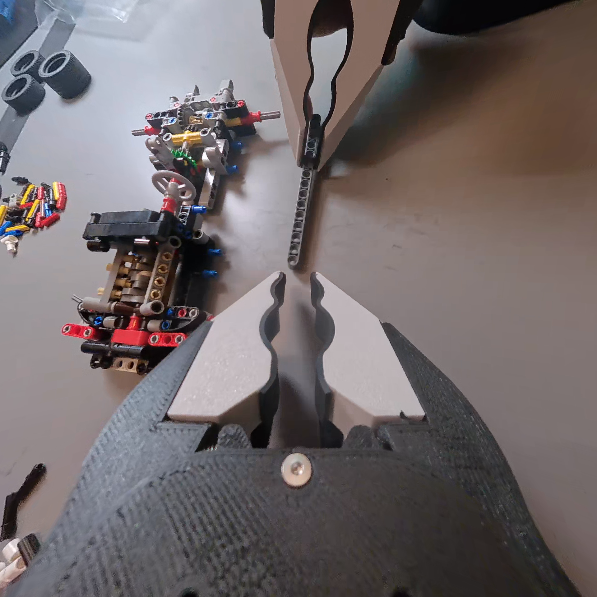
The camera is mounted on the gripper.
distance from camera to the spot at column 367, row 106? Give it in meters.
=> ~0.20 meters.
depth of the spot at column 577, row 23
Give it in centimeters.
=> ~18 centimeters.
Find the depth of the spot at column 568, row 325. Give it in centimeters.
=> ~13 centimeters.
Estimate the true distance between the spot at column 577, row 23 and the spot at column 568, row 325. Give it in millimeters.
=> ~223 millimeters.
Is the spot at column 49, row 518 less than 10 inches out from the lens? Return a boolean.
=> True
